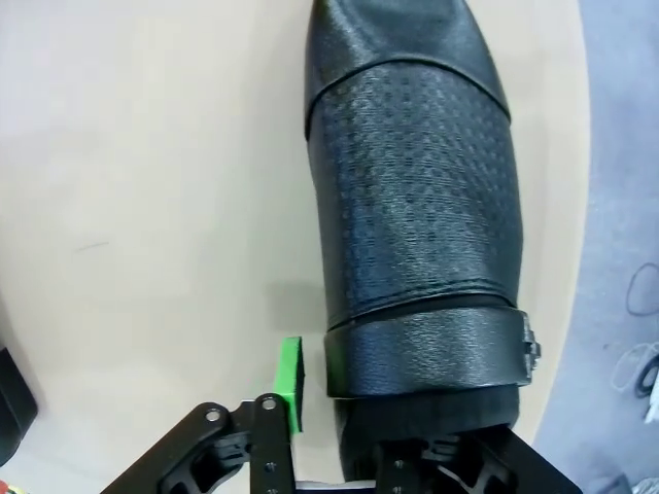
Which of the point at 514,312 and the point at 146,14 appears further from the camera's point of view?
the point at 146,14

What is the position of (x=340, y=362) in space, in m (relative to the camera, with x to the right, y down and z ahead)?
(0.003, 0.032, 0.107)

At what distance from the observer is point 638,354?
1260 millimetres

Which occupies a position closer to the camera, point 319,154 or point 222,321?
point 319,154

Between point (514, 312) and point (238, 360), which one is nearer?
point (514, 312)

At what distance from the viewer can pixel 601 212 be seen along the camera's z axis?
1052 millimetres

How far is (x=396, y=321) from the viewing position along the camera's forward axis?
0.324 ft

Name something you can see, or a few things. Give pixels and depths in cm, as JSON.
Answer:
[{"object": "shoe", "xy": [412, 205], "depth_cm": 10.8}]

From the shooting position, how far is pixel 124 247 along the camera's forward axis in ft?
0.593

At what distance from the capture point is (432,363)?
0.304 ft

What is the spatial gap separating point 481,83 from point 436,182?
0.047 meters

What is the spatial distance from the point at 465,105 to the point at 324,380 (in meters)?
0.162

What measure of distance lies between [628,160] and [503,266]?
1377 millimetres

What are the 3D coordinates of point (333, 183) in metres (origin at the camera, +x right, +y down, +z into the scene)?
(0.001, -0.024, 0.123)

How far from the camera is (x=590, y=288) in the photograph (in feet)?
3.750

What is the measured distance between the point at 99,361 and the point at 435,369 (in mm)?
219

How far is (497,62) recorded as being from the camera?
0.145 meters

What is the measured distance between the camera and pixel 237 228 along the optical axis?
0.177 metres
